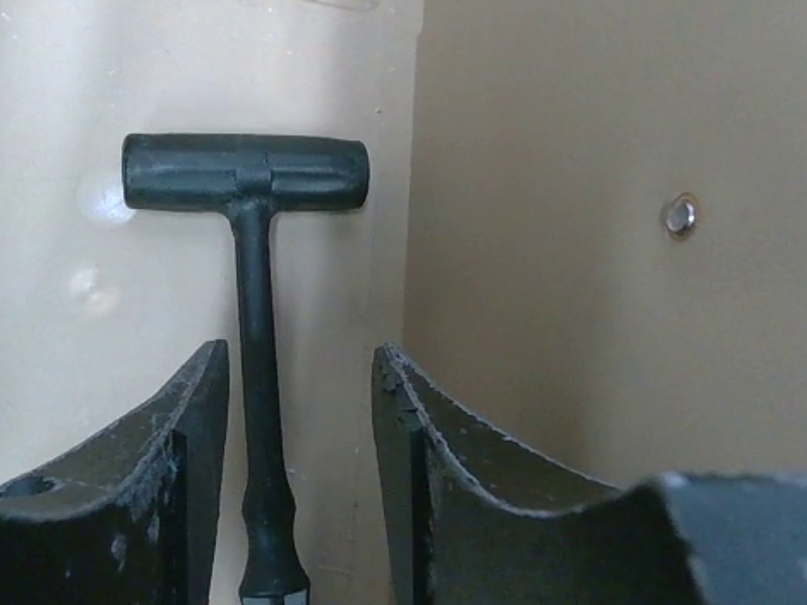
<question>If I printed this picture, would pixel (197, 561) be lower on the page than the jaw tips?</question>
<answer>Yes.</answer>
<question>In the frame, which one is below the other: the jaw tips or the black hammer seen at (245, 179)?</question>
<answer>The jaw tips.</answer>
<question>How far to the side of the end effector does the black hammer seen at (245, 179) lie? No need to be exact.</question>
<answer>16 mm left.</answer>
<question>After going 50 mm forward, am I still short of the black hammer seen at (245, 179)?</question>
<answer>Yes</answer>
